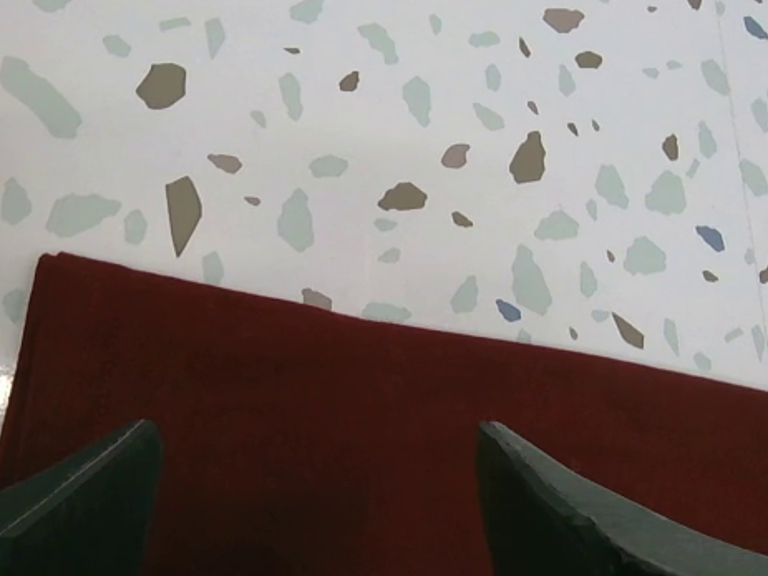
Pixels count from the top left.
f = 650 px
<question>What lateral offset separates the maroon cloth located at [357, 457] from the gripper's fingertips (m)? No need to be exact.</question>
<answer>0.01 m right</answer>
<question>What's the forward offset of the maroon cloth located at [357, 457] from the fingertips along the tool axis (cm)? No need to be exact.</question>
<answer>3 cm</answer>
